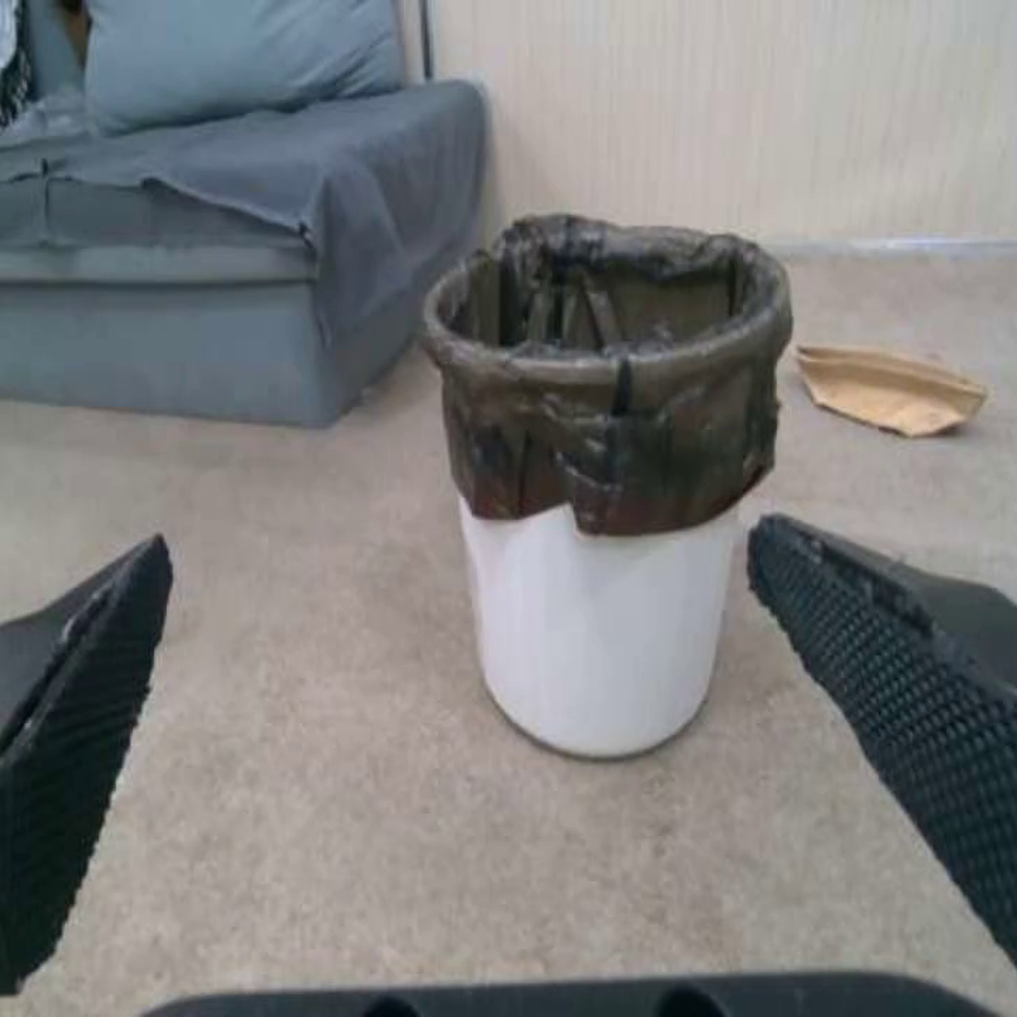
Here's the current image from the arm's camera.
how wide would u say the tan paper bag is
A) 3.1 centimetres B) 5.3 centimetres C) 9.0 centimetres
C) 9.0 centimetres
